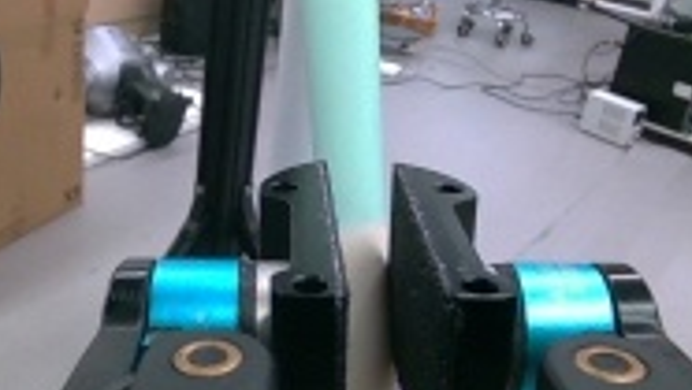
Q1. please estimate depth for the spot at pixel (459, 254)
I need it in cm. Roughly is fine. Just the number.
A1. 9

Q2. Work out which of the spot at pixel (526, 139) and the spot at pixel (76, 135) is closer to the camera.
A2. spot at pixel (76, 135)

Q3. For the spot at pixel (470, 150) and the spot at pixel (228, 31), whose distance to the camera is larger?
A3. spot at pixel (470, 150)

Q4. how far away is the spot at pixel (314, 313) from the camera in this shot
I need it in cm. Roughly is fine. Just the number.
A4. 8

